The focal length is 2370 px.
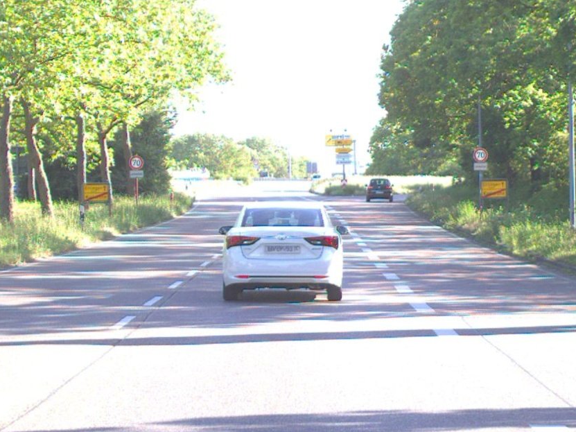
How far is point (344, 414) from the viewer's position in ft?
57.1

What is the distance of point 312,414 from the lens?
57.1 ft

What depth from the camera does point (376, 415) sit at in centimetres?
1741

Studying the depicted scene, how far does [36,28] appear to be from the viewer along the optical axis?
6111cm

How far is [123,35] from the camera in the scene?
221ft

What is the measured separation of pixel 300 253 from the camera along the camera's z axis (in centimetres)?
3381

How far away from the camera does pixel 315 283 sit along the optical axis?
33807 millimetres

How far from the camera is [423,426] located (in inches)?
649

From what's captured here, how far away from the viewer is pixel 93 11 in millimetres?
64875
